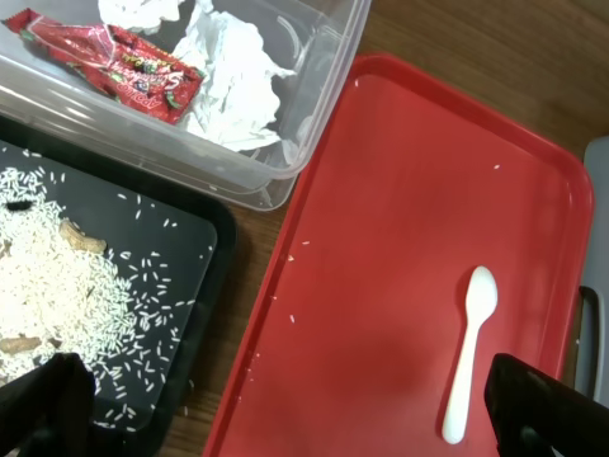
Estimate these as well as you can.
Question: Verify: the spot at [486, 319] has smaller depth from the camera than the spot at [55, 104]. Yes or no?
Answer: no

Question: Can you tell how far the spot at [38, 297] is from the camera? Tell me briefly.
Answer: The depth at the spot at [38, 297] is 277 mm.

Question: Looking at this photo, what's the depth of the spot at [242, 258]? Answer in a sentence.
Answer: Looking through the camera, the spot at [242, 258] is about 327 mm away.

